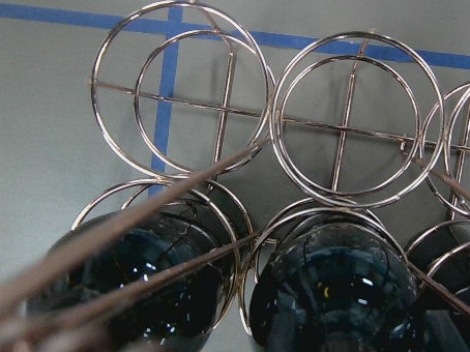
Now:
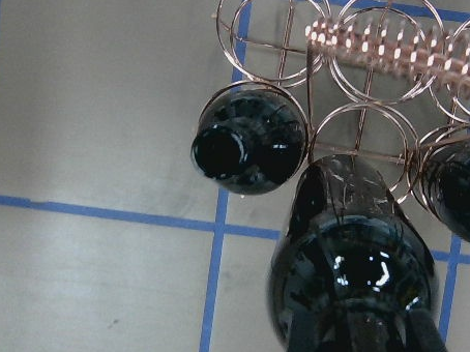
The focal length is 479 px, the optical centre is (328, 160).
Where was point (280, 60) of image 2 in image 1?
[217, 127]
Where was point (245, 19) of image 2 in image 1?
[170, 69]
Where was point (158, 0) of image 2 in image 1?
[50, 47]
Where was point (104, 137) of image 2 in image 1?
out of view
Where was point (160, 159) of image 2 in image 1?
hidden
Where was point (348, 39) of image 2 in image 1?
moved
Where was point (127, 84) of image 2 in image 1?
[9, 161]
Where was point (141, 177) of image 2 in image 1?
hidden
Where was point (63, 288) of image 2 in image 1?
out of view
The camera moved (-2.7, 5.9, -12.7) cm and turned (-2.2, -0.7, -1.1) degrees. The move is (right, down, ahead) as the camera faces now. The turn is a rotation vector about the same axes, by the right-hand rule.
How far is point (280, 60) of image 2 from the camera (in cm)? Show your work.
Same point in image 1: (217, 127)
Lens distortion: small
With the camera's turn undone = (217, 127) rotated by (2.2, 0.7, 1.1) degrees = (224, 107)
Shift in x = 224 - 280 = -56 px
Pixels from centre = 224 - 328 = -104 px
Depth = (focal length * move right - pixels from centre * move ahead) / shift = (479 * (-2.7) - (-104) * (-12.7)) / (-56) = (-1293.3 - 1320.8) / (-56) = -2614.1 / (-56) = 46.7 cm
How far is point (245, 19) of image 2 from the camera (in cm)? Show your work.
Same point in image 1: (170, 69)
Lens distortion: small
With the camera's turn undone = (170, 69) rotated by (2.2, 0.7, 1.1) degrees = (177, 47)
Shift in x = 177 - 245 = -68 px
Pixels from centre = 177 - 328 = -151 px
Depth = (focal length * move right - pixels from centre * move ahead) / shift = (479 * (-2.7) - (-151) * (-12.7)) / (-68) = (-1293.3 - 1917.7) / (-68) = -3211 / (-68) = 47.2 cm
